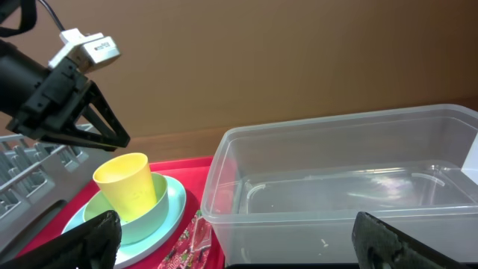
Q1. What sign is the yellow cup's horizontal offset from centre if leftward counts as positive, positive or negative?
A1. positive

Q2. On a round trip from its current spot to the yellow cup and back, does the gripper's return leg head left in the camera view?
A2. no

Q3. Because of the plate at (133, 252), which side of the frame is the risky lane, right or left?
A3. left

